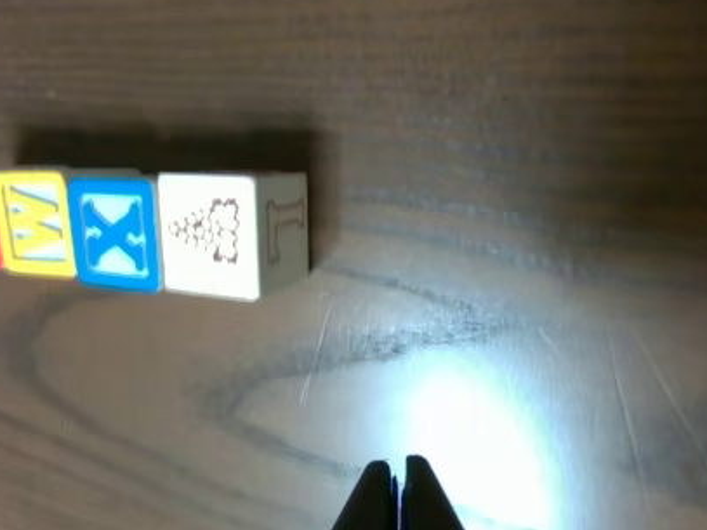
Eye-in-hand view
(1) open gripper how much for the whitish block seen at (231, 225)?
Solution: 4 cm
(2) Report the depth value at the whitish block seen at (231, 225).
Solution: 14 cm
